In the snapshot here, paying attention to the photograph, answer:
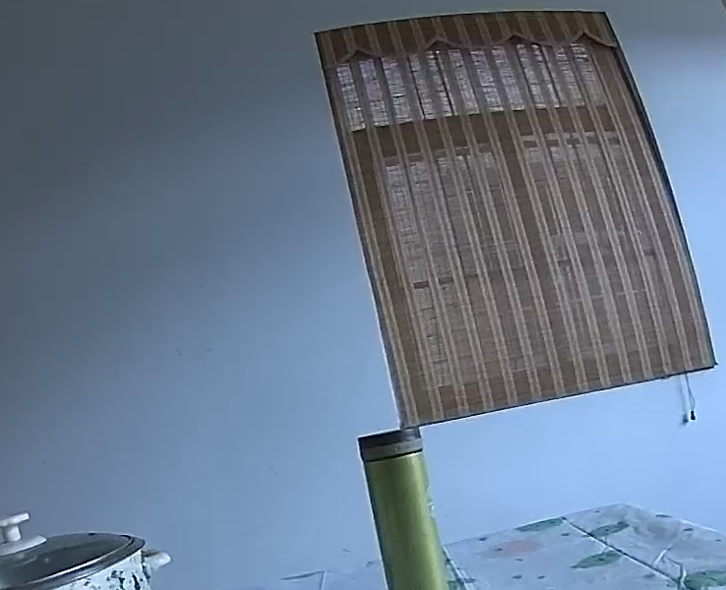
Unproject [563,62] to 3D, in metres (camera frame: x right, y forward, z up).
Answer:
(0.764, 2.209, 0.970)

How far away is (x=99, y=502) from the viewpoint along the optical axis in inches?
71.96

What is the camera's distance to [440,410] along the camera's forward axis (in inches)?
76.29

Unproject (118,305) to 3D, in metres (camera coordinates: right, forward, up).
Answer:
(-0.834, 1.972, -0.001)

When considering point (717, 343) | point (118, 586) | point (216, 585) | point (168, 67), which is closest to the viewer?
point (118, 586)

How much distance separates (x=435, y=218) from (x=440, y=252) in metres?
0.12

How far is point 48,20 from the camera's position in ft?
7.45

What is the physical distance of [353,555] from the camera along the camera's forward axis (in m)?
1.80

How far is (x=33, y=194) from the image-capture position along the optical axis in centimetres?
207.3

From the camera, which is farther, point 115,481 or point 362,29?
point 362,29

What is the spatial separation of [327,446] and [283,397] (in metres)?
0.21

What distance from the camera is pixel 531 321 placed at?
6.540 feet

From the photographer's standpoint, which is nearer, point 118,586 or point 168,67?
point 118,586

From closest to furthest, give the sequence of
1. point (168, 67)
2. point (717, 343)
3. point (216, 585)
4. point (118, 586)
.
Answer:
point (118, 586) → point (216, 585) → point (717, 343) → point (168, 67)

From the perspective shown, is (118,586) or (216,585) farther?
(216,585)

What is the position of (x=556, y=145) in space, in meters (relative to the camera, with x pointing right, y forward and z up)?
(0.695, 2.130, 0.586)

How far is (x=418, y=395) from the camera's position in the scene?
1.95 m

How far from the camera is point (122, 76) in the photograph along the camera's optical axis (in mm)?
2174

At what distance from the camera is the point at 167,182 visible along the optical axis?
206.6cm

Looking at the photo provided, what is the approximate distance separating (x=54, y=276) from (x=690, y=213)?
2338 millimetres

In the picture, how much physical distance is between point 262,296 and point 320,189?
0.42 meters

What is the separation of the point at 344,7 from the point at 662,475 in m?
2.11

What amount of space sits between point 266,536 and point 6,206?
1608 millimetres
